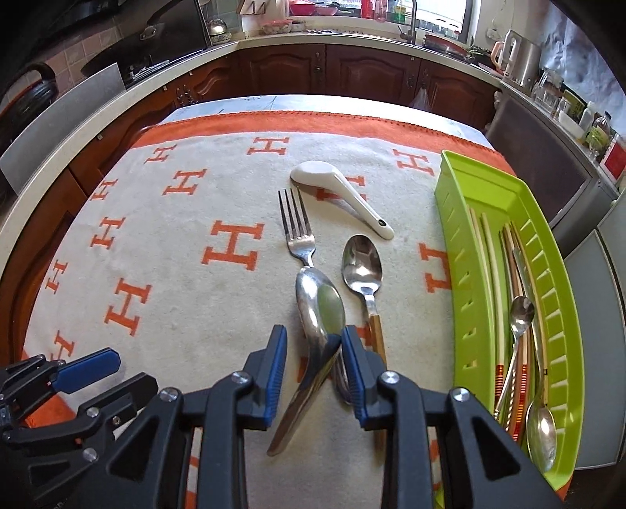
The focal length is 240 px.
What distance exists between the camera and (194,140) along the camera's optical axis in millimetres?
281

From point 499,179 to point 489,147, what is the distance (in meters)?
0.220

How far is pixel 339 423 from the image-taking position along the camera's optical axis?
120 millimetres

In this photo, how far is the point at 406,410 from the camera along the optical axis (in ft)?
0.200

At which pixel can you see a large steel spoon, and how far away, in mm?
(319, 309), 129 mm

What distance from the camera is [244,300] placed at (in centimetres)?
16.1

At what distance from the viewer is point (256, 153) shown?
0.826ft

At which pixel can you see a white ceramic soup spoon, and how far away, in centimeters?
[320,174], 20.1 centimeters

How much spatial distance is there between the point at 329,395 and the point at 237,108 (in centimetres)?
45.3

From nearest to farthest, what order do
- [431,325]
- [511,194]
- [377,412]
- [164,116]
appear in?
[377,412], [431,325], [511,194], [164,116]

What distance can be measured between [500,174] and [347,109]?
0.263m

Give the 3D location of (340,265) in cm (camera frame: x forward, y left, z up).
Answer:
(17.5, -1.9, 0.3)

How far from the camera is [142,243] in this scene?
7.36 inches

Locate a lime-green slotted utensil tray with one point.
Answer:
(462,274)

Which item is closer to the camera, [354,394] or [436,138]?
[354,394]

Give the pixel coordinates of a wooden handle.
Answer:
(362, 266)

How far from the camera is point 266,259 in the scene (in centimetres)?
17.7

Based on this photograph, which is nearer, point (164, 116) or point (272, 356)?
point (272, 356)

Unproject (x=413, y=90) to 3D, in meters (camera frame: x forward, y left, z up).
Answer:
(0.698, -0.398, 0.719)

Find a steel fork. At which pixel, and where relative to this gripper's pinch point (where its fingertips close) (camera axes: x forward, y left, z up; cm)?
(297, 231), offset (5.9, 1.4, 6.7)

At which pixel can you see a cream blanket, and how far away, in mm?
(196,305), 157 mm

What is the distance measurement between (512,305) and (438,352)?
76 mm

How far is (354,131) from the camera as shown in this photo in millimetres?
281
